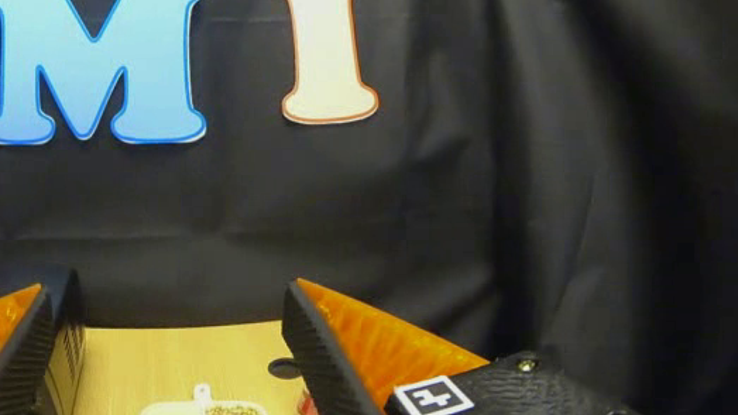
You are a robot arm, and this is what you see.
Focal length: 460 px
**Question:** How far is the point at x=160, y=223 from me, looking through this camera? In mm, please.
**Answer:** I'd estimate 637 millimeters.

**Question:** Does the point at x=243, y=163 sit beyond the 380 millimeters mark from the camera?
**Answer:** yes

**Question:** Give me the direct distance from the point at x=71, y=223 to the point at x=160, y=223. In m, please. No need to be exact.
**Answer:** roughly 0.14 meters

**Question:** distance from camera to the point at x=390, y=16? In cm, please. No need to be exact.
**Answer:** Maybe 76 centimeters.

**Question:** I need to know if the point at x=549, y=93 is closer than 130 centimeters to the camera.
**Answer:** yes

